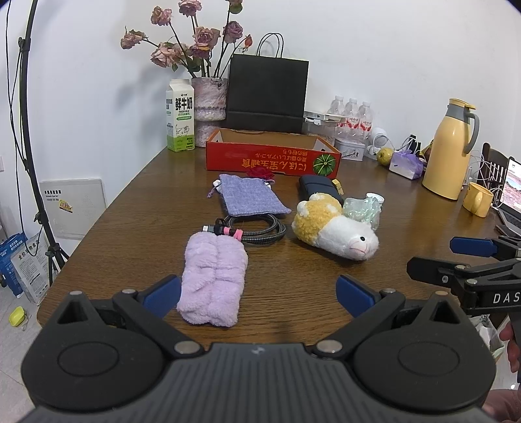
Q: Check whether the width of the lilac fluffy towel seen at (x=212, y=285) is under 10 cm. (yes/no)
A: yes
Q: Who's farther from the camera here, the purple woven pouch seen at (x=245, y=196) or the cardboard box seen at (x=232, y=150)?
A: cardboard box
